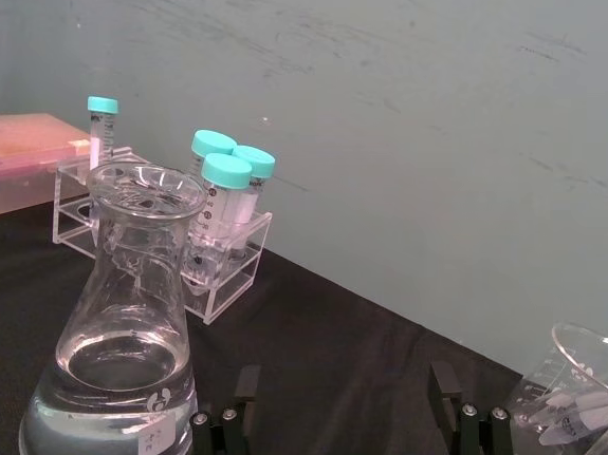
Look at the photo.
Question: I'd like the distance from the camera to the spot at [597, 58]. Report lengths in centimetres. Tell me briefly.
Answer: About 51.5 centimeters from the camera.

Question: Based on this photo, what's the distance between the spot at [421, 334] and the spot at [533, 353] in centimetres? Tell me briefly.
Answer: Just about 39.7 centimeters.

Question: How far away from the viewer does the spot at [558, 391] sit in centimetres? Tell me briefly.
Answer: 28.6 centimeters, roughly.

